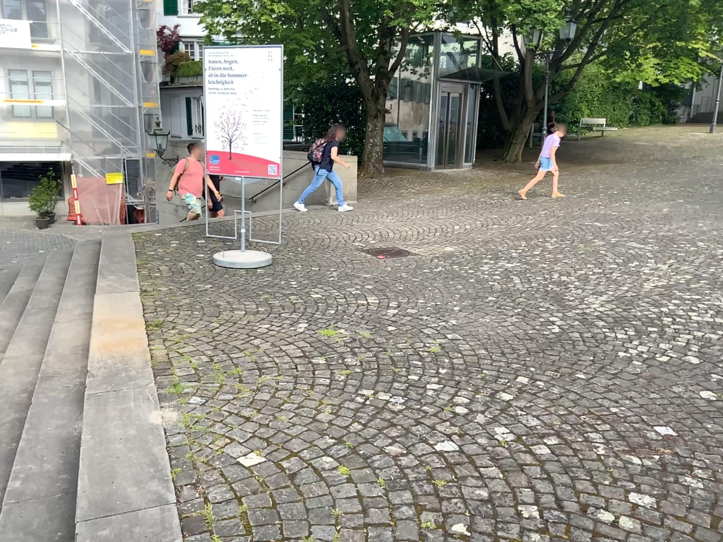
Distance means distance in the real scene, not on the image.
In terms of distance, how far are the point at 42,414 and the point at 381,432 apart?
1.90 meters

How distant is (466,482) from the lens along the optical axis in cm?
256

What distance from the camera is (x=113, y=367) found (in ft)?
11.9

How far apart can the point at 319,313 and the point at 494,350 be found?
145 cm

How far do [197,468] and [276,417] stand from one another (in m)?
0.58

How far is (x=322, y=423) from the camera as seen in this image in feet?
10.0

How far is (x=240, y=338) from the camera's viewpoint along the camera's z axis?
4.25 metres

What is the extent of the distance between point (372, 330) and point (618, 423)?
1.90 m

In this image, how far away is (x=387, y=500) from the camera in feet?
7.98

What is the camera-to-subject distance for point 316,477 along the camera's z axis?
259cm

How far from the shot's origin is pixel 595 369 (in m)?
3.87

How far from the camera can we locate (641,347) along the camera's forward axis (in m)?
4.24

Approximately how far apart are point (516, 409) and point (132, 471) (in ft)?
6.49

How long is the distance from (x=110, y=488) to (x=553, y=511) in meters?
1.77

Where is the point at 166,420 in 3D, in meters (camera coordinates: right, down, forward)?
(-0.94, 0.75, 3.01)

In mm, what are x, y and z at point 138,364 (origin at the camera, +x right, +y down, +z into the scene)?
(-1337, 572, 3707)

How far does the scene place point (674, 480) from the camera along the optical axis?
2.63 m

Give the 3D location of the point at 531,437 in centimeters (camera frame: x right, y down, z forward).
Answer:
(87, 82, 298)
